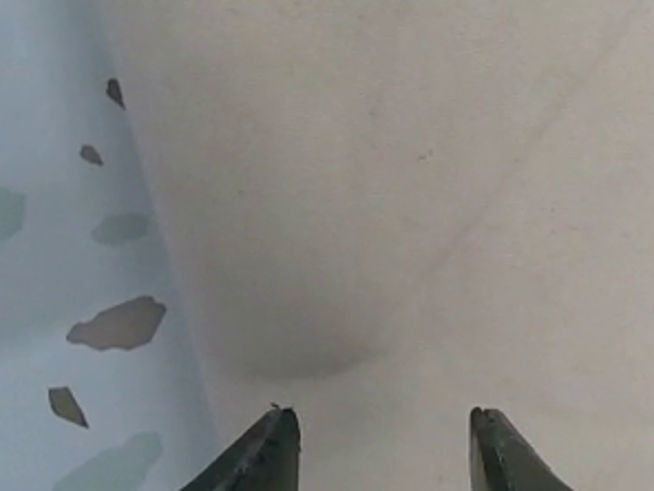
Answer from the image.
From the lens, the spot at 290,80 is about 0.189 m away.
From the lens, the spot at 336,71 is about 0.191 m away.
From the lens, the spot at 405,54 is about 0.192 m away.
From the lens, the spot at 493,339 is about 0.209 m away.
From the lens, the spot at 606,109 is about 0.212 m away.
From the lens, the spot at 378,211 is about 0.200 m away.
